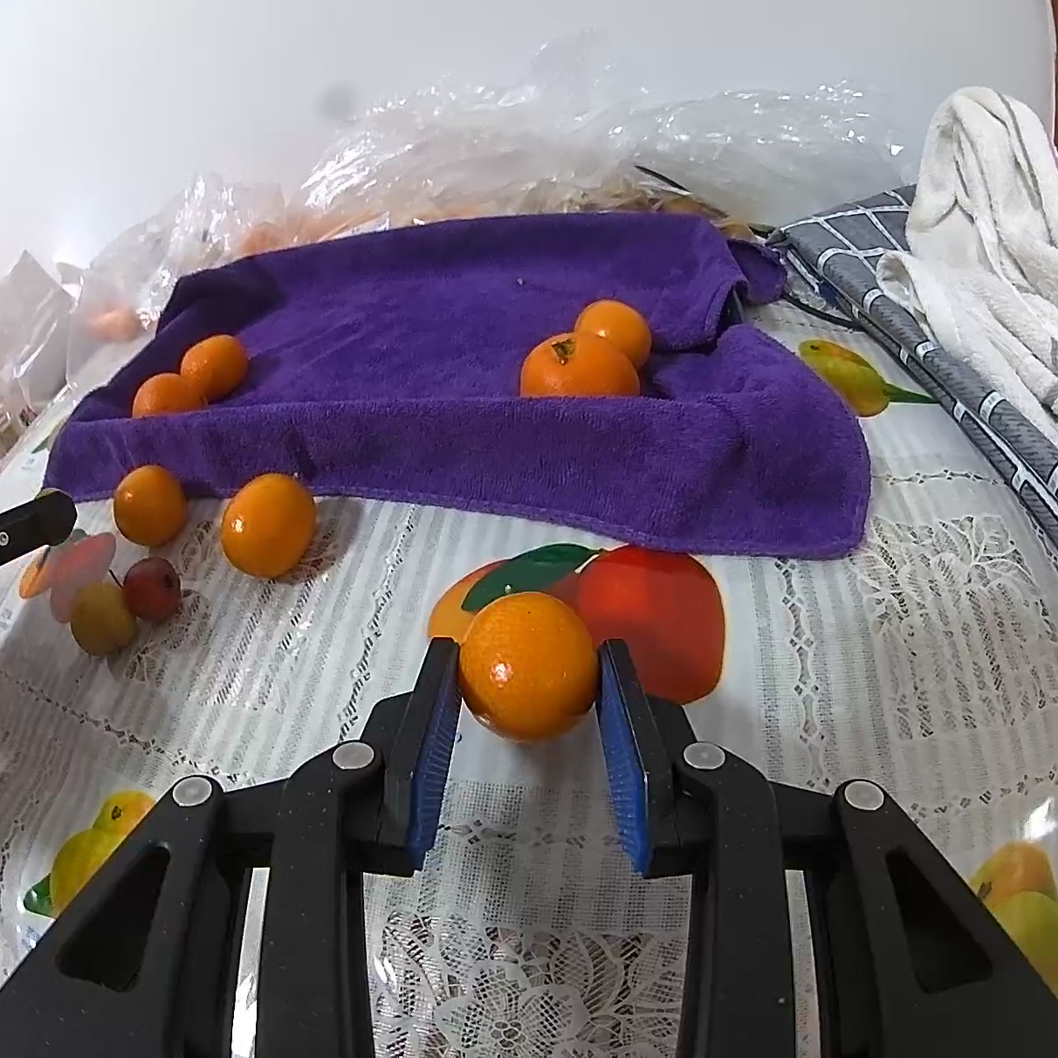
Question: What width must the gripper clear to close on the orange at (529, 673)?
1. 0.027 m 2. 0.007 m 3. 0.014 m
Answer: 1.

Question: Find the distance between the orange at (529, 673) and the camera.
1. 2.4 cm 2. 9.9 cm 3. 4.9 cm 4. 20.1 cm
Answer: 2.

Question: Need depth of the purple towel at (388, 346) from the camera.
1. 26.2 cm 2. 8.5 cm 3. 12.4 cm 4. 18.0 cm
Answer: 1.

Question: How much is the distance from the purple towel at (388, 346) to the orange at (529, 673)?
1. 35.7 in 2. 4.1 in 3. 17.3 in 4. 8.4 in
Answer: 4.

